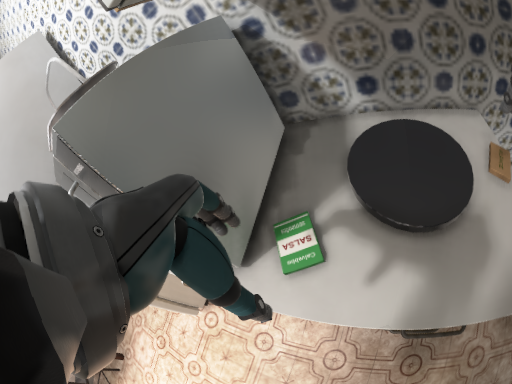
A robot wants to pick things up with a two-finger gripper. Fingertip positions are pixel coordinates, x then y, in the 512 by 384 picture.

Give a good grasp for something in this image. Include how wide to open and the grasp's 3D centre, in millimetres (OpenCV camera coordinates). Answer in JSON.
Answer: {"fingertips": [[274, 251], [322, 233]], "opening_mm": 90, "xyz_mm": [73, 89, 328]}

